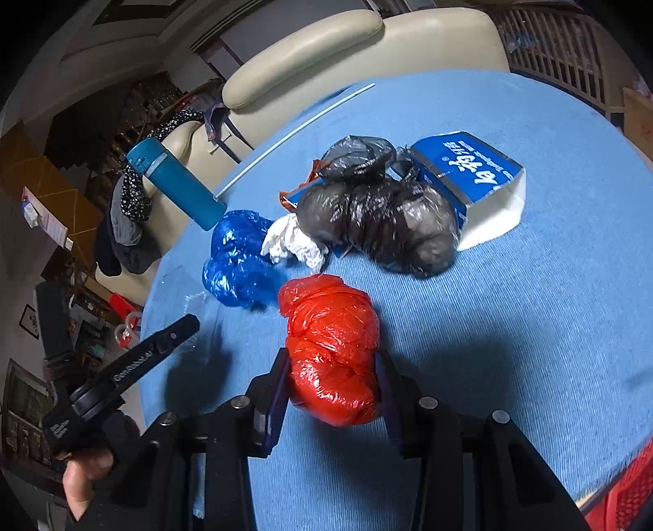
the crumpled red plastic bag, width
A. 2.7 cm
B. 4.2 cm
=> B. 4.2 cm
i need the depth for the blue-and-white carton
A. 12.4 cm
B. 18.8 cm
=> A. 12.4 cm
